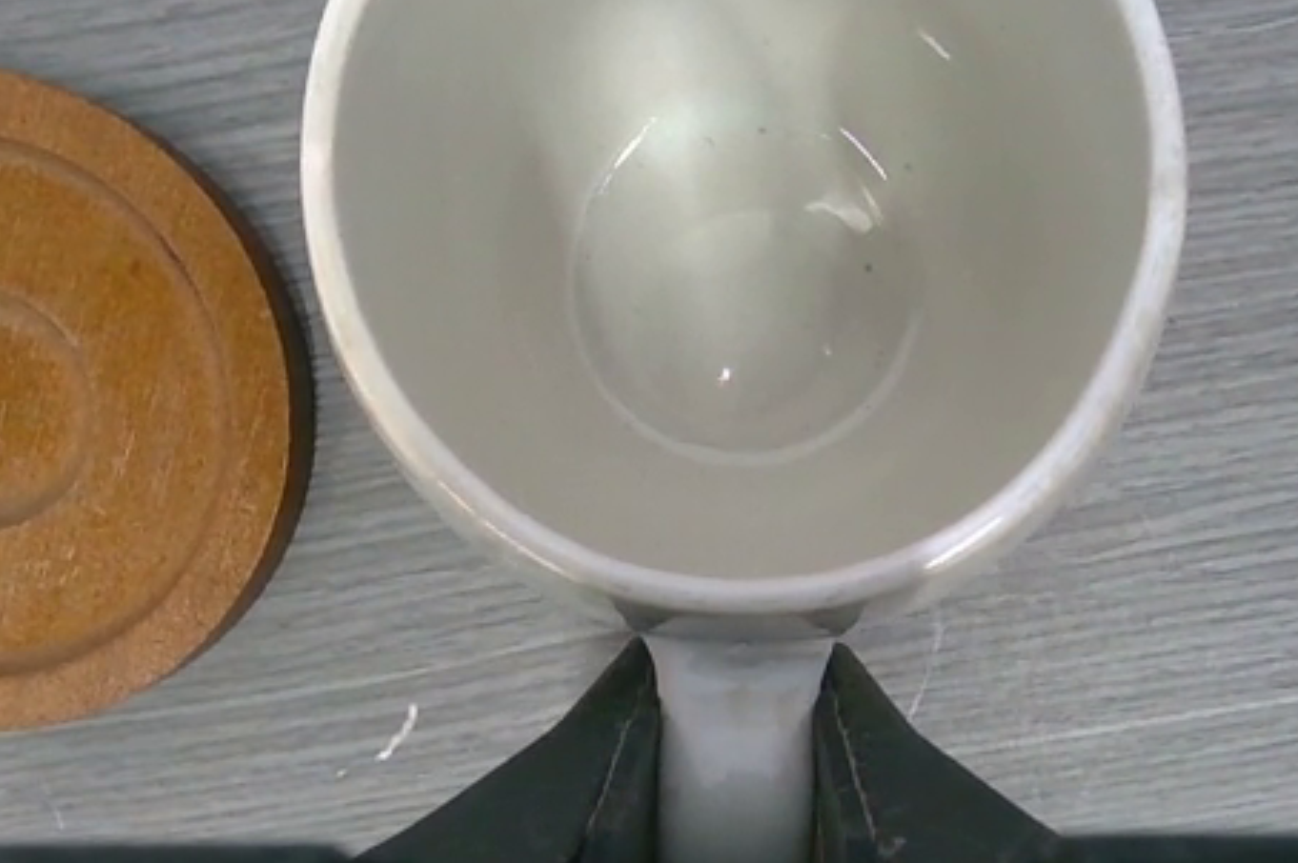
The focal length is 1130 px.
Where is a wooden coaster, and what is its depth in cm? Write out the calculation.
Location: (87, 444)
Endpoints: (82, 101), (82, 712)
Span in the image = 712 − 101 = 611 px
Real span ≈ 10.0 cm
Distance = focal length × real span / span in the image = 1130 × 10.0 / 611 = 18.5 cm
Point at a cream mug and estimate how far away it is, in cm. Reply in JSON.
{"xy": [747, 172], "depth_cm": 15.9}
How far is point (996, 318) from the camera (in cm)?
12.9
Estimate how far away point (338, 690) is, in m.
0.199
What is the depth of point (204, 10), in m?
0.186
